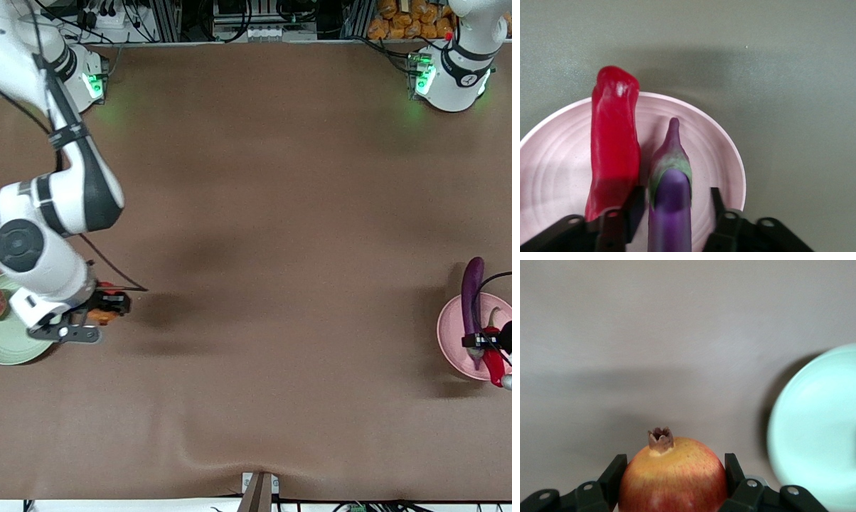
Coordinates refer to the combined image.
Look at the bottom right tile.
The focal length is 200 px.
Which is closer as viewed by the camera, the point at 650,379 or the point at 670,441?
the point at 670,441

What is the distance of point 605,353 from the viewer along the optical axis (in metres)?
0.27

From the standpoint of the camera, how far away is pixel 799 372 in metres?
0.26

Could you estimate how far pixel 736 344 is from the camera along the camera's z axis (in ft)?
0.90

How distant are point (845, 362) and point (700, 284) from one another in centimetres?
21.9

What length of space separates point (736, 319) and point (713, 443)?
0.565 ft

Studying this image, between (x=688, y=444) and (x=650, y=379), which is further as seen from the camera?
(x=650, y=379)

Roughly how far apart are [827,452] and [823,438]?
22mm

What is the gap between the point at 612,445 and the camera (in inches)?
11.06

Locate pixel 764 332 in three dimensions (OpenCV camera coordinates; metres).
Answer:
(0.101, -0.073, 0.272)

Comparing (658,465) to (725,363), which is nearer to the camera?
(658,465)

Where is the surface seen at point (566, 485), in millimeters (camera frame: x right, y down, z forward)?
(-173, 139, 284)

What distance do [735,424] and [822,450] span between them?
0.421 feet

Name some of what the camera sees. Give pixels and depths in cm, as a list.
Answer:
- red-and-yellow fruit [672,481]: 11.1 cm
- mint green plate [814,434]: 28.1 cm

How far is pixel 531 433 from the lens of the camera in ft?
0.91

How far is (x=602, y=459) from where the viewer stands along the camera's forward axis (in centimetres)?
28.2

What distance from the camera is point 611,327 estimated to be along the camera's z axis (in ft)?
0.88

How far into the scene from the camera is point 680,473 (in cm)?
11.4
